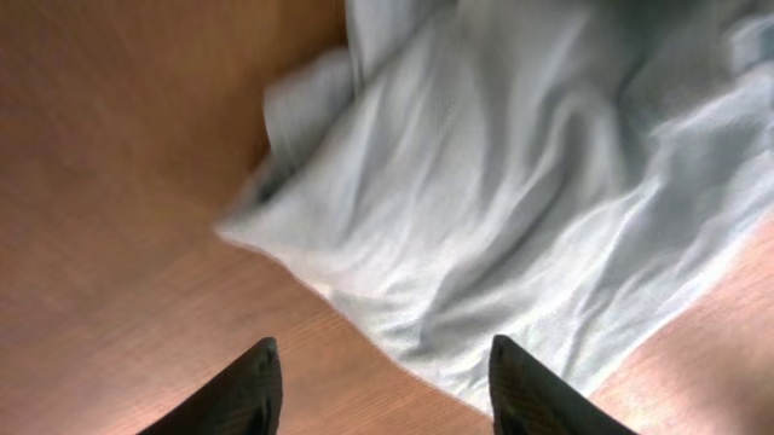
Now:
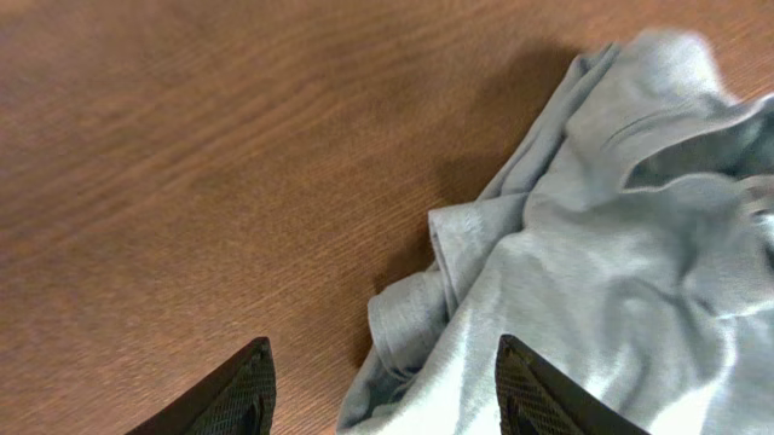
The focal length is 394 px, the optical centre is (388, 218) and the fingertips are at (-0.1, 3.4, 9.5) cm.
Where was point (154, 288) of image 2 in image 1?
out of view
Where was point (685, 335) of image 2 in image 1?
[617, 136]
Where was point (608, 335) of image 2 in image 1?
[538, 127]
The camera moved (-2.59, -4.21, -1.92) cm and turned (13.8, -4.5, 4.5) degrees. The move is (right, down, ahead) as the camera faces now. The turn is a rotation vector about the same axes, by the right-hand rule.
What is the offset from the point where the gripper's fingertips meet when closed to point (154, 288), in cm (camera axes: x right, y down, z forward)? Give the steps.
Same point in image 1: out of view, so can't triangulate
Estimated depth: about 17.8 cm
Right of the camera = (x - centre x) * depth / focal length = (154 - 388) * 17.8 / 394 = -10.6 cm
Down from the camera = (y - centre y) * depth / focal length = (288 - 218) * 17.8 / 394 = 3.2 cm
Offset = (right, down, depth) - fingertips = (-10.6, 3.2, 17.8) - (-0.1, 3.4, 9.5) = (-10.5, -0.2, 8.3) cm
Would closing now pinch that exact spot? no
